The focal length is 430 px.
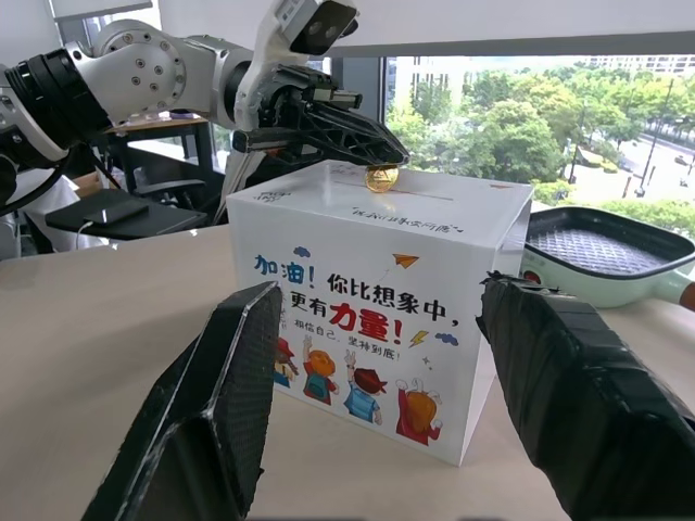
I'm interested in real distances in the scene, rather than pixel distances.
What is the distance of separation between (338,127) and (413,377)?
15.9cm

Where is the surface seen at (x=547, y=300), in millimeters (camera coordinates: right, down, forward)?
(39, 7, 79)

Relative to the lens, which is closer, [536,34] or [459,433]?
[459,433]

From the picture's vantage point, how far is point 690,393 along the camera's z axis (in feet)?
1.042

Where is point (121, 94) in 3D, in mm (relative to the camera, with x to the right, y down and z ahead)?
(-154, -117, 298)

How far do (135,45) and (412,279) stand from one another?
0.246m

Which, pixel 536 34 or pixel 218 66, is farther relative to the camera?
pixel 536 34

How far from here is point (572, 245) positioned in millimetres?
470

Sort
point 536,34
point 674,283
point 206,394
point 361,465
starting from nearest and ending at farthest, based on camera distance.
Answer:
point 206,394 < point 361,465 < point 674,283 < point 536,34

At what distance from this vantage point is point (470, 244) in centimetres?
19.9

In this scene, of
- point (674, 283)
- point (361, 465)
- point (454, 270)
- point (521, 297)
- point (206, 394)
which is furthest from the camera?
point (674, 283)

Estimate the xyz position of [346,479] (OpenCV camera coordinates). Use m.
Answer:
(0.004, 0.129, 0.252)

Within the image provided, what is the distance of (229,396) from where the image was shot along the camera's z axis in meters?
0.066

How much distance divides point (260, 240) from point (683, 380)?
13.50 inches

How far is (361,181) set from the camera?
29.4cm

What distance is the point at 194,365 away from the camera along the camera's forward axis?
0.224ft

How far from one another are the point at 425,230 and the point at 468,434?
129mm

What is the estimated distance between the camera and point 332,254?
244 mm

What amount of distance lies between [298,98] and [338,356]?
17.0 centimetres

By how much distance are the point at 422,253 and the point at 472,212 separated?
0.156 feet

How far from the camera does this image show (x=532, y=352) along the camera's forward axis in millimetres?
77

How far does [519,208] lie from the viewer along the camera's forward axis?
243mm

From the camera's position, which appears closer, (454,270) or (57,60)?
(454,270)
